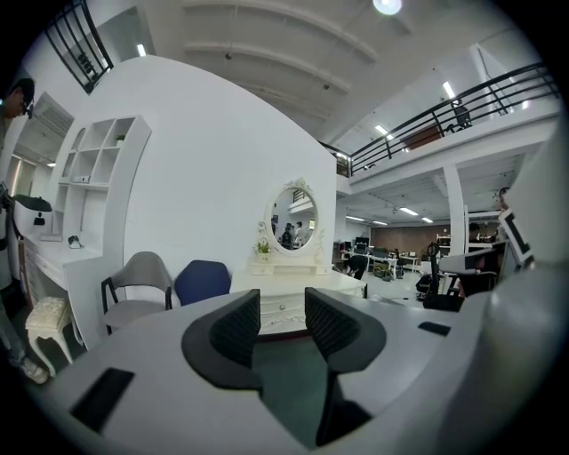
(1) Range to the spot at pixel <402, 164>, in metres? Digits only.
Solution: 2.131
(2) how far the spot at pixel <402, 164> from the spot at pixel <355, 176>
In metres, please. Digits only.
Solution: 1.325
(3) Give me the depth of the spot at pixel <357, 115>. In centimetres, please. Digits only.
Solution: 339.3
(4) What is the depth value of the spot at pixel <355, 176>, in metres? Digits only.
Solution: 3.352
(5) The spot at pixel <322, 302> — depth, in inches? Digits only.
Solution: 3.3
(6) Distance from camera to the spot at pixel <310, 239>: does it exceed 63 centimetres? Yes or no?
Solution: Yes
